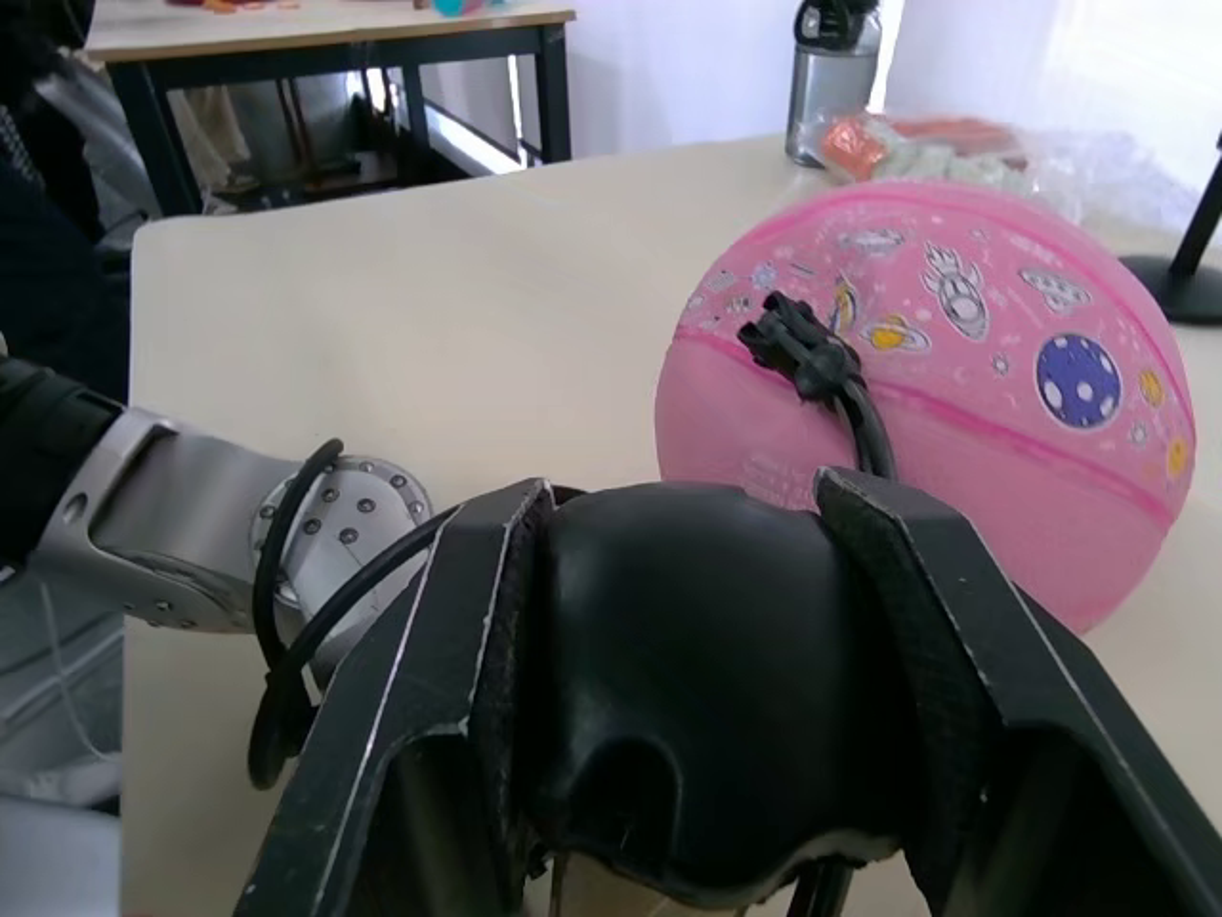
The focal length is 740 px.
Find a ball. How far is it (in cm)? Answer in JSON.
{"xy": [991, 381], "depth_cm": 20.5}
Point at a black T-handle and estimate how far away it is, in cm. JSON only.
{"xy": [690, 667], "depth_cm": 6.6}
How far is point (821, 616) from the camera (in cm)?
7.2
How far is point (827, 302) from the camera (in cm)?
22.5
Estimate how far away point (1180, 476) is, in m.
0.23
